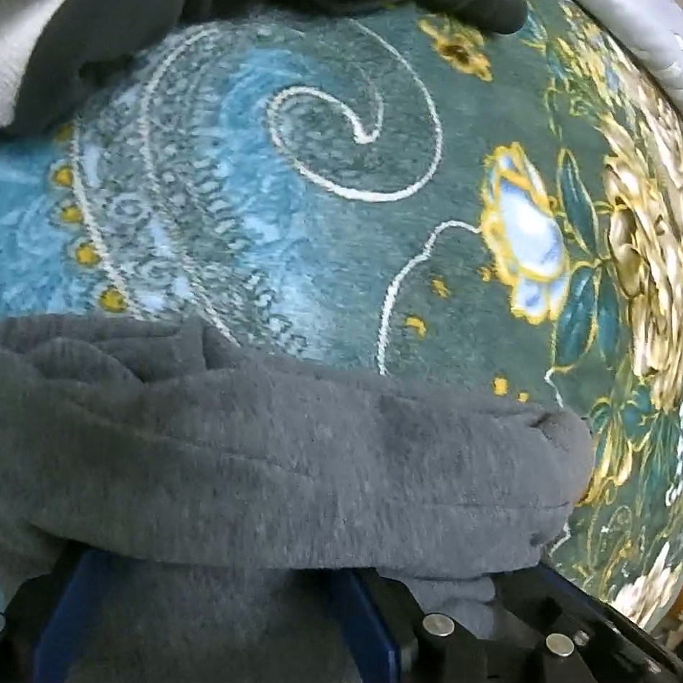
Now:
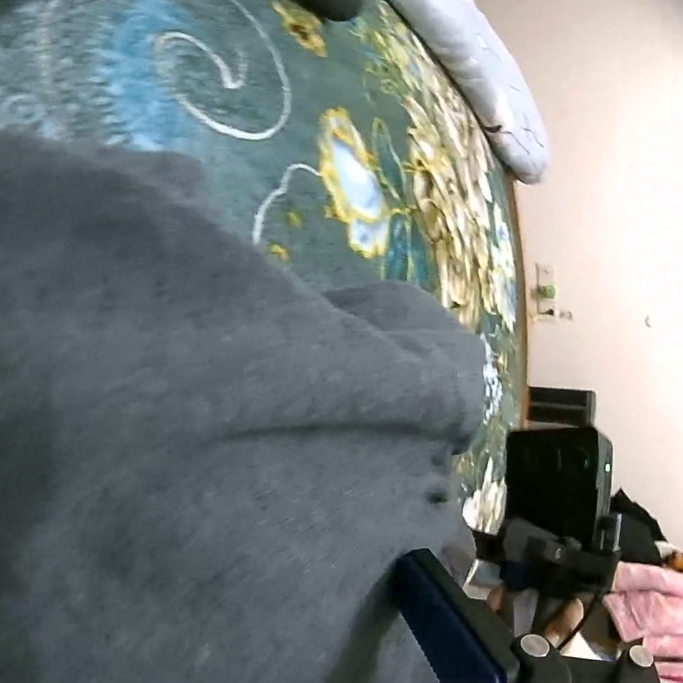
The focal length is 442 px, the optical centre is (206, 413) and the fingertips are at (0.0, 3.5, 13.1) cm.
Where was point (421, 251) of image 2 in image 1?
[612, 310]
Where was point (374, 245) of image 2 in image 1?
[545, 308]
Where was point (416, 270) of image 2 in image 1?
[602, 333]
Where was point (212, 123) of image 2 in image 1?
[339, 189]
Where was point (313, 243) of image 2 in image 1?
[462, 313]
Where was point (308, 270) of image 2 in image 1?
[452, 344]
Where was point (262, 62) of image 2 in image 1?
[406, 102]
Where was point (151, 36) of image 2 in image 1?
[264, 98]
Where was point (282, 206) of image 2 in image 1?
[424, 274]
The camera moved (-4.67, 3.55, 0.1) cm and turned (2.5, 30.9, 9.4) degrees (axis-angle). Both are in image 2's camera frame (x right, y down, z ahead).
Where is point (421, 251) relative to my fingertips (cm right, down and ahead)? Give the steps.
In image 1: (612, 310)
Lens distortion: too large to triangulate
Estimated depth ~ 27.8 cm
Right of the camera ~ 15.6 cm
Down from the camera ~ -11.7 cm
Offset = (right, down, depth) - fingertips = (15.6, -11.7, 27.8) - (0.0, 3.5, 13.1) = (15.6, -15.2, 14.7) cm
Would closing now pinch that exact spot? no
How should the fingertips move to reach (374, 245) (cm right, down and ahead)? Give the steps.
In image 1: (545, 308)
Lens distortion: too large to triangulate
Estimated depth ~ 22.7 cm
Right of the camera ~ 9.6 cm
Down from the camera ~ -9.6 cm
Offset = (right, down, depth) - fingertips = (9.6, -9.6, 22.7) - (0.0, 3.5, 13.1) = (9.6, -13.1, 9.6) cm
Would closing now pinch that exact spot? no
